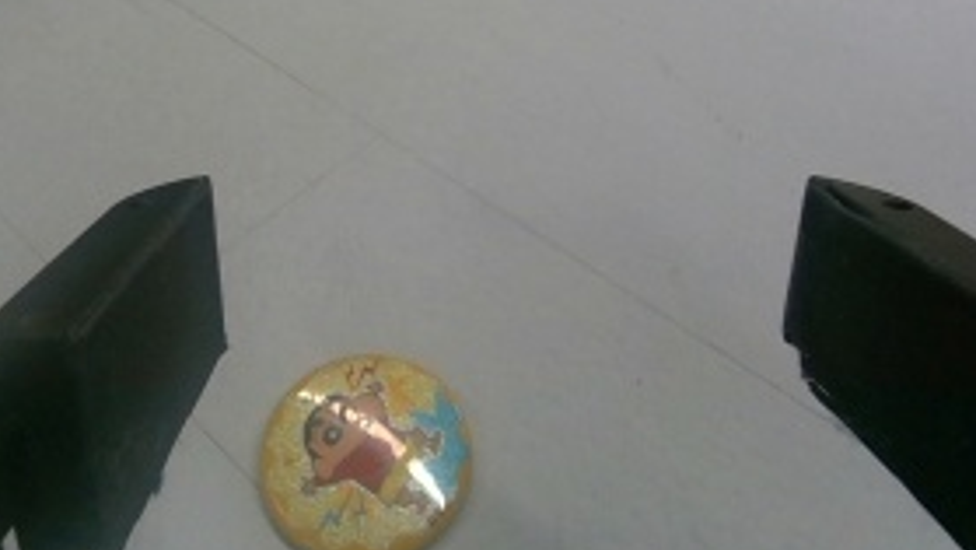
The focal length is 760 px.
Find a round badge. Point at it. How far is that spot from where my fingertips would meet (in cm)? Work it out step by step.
Where the fingertips would meet: at (496, 222), depth ~ 11.2 cm
Round badge: at (369, 467), depth ~ 15.5 cm
Ahead = object depth - fingertip depth = 15.5 - 11.2 = 4.3 cm
Right of the fingertips ~ -2.2 cm
Down from the fingertips ~ 5.3 cm
Total distance = sqrt(ahead**2 + right**2 + down**2) = sqrt(4.3**2 + (-2.2)**2 + 5.3**2) = 7.2 cm
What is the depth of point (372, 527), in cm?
14.8
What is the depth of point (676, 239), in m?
0.20
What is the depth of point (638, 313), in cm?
18.8
